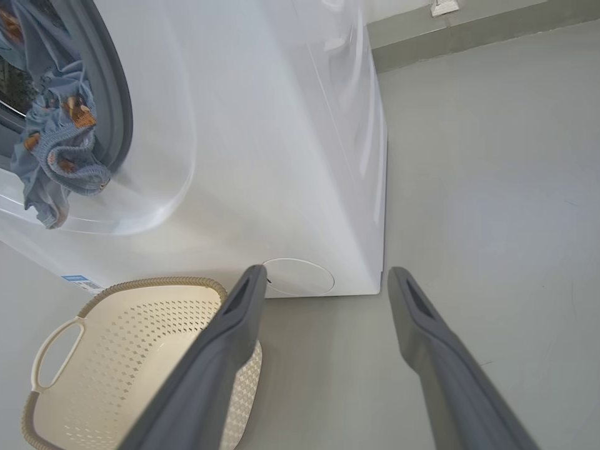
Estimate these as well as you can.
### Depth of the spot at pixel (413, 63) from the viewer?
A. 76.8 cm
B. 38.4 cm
A

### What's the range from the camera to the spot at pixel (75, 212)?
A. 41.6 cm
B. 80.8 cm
A

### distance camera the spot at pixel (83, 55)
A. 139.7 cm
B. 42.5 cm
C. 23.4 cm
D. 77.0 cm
C

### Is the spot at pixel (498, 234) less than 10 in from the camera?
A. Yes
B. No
B

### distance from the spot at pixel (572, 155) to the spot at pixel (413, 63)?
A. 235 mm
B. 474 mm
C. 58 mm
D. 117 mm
B

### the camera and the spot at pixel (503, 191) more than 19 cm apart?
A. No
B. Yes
B

